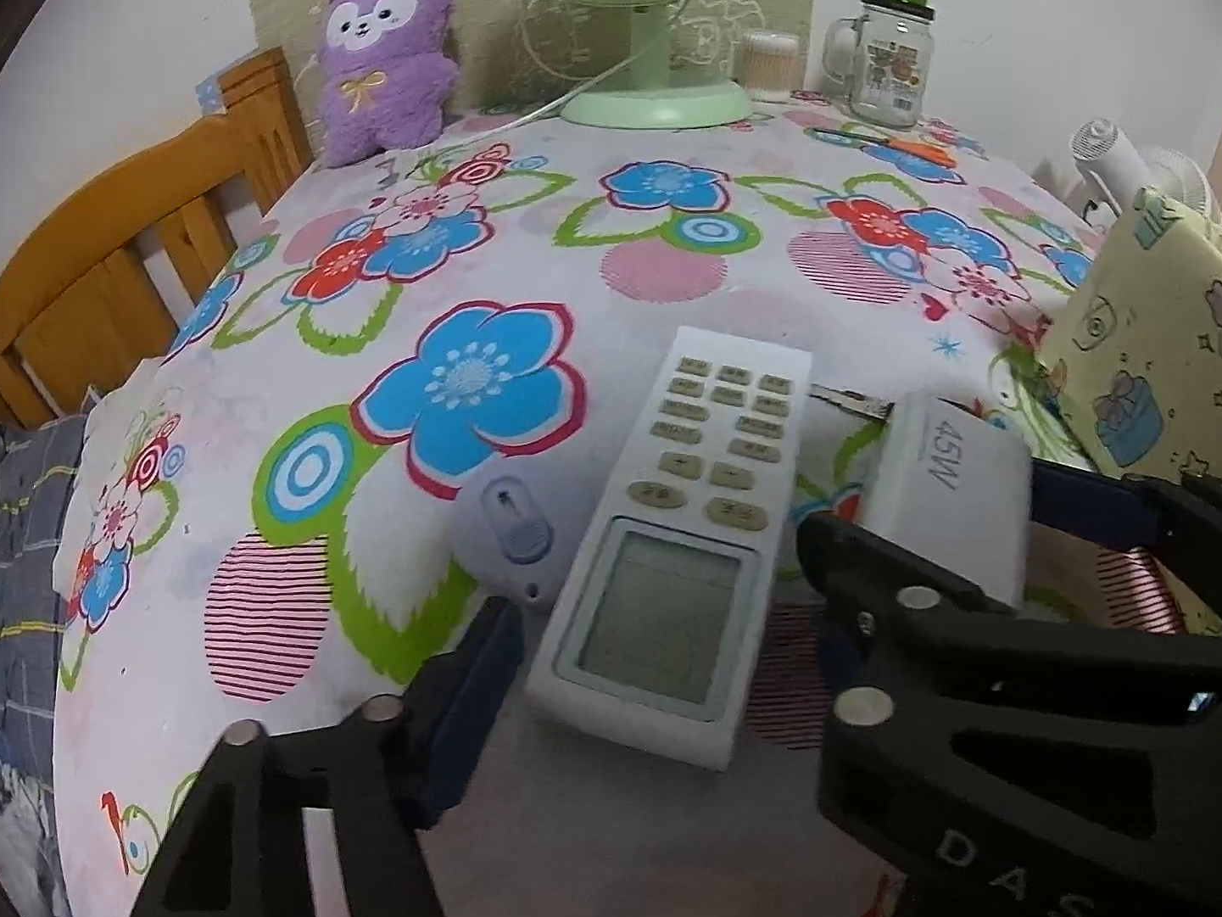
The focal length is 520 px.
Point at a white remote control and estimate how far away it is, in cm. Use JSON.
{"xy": [648, 652], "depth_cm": 10.1}
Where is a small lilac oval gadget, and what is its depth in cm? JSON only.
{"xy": [511, 511], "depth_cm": 13.0}
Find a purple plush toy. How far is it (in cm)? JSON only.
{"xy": [388, 74], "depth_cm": 29.3}
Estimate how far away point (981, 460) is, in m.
0.120
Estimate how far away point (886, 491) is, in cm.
11.6
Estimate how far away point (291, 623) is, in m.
0.116
